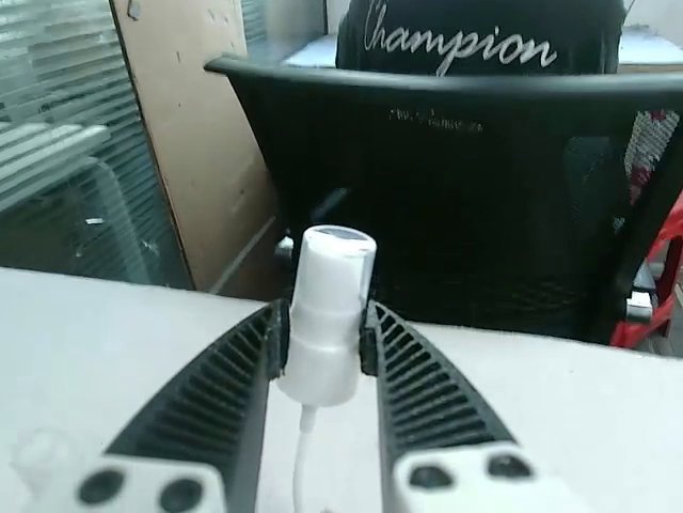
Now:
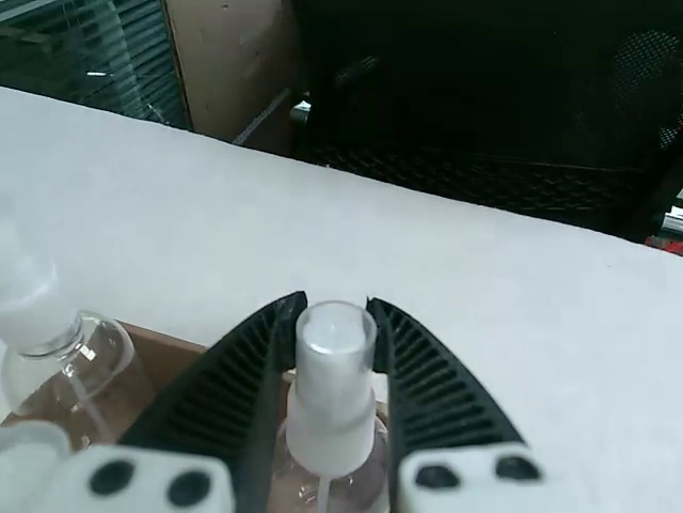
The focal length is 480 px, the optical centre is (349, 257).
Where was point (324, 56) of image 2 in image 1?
[297, 208]
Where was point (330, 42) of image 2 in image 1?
[300, 197]
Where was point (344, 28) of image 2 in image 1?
[310, 186]
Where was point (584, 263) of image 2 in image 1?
[549, 372]
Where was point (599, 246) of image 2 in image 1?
[561, 353]
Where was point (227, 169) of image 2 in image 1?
[220, 326]
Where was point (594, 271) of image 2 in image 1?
[560, 380]
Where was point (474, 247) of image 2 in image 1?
hidden
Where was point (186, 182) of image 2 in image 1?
[183, 345]
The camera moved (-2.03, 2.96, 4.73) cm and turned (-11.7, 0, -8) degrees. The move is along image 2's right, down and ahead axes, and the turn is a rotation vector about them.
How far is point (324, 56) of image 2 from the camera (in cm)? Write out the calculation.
Match in image 1: (297, 208)
Lens distortion: small
With the camera's turn undone = (297, 208) rotated by (11.7, 0, 8) degrees = (309, 98)
Disparity in y = 98 - 56 = 42 px
Pixels from centre = 98 - 257 = -159 px
Depth = (focal length · move down - pixels from centre · move ahead) / disparity = (480 · 2.96 - (-159) · 4.73) / 42 = (1420.8 - (-752.07)) / 42 = 2172.87 / 42 = 51.7 cm
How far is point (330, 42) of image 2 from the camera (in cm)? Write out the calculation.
Match in image 1: (300, 197)
Lens distortion: small
With the camera's turn undone = (300, 197) rotated by (11.7, 0, 8) degrees = (314, 87)
Disparity in y = 87 - 42 = 45 px
Pixels from centre = 87 - 257 = -170 px
Depth = (focal length · move down - pixels from centre · move ahead) / disparity = (480 · 2.96 - (-170) · 4.73) / 45 = (1420.8 - (-804.1)) / 45 = 2224.9 / 45 = 49.4 cm
